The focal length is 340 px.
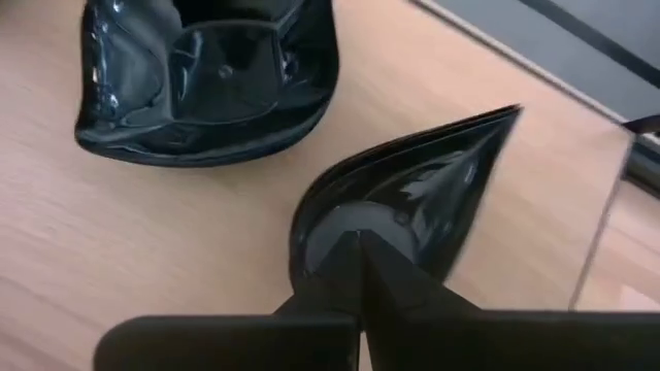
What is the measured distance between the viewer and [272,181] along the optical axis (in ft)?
0.494

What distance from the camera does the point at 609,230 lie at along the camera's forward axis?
218 millimetres

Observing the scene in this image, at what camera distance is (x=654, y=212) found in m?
0.224

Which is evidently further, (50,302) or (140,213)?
(50,302)

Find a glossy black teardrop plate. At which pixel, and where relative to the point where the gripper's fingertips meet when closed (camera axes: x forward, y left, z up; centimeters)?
(433, 176), offset (1.1, -2.7, 2.3)

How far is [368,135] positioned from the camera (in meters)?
0.159

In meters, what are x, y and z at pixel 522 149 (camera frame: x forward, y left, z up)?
(0.174, -0.101, 0.020)

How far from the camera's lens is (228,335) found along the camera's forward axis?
0.115ft

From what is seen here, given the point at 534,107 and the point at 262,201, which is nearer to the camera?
the point at 262,201

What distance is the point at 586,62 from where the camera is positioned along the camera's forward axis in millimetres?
1140

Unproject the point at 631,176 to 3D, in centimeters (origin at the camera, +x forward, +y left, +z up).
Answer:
(22.0, -20.1, 0.8)

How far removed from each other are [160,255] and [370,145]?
105 millimetres

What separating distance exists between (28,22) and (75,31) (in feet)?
0.063

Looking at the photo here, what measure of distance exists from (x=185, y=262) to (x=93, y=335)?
3.26 inches

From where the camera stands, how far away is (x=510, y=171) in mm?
175

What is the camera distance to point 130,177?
14.3 centimetres

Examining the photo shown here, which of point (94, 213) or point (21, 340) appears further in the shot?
point (21, 340)

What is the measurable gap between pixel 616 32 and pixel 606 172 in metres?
1.387
